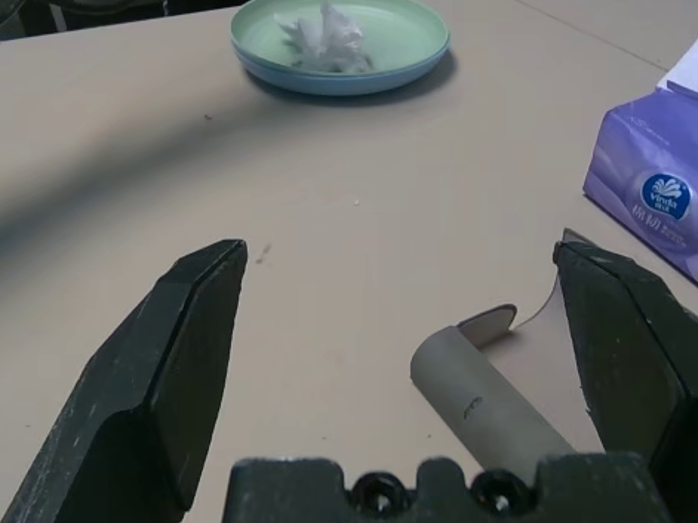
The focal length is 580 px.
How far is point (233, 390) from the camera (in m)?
0.238
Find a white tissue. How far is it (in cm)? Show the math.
Position in the image: (331, 45)
Edge pixels: (297, 51), (361, 32)
Span in the image = √((361 - 297)² + (51 - 32)²) = 67 px
Actual span ≈ 5.3 cm
Distance from the camera = focal length × actual span / span in the image = 580 × 5.3 / 67 = 45.9 cm
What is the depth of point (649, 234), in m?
0.303
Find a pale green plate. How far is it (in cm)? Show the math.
Position in the image: (406, 34)
Edge pixels: (233, 40), (448, 40)
Span in the image = 448 - 233 = 215 px
Actual span ≈ 17.8 cm
Distance from the camera = focal length × actual span / span in the image = 580 × 17.8 / 215 = 48.0 cm
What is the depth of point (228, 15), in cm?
60.5
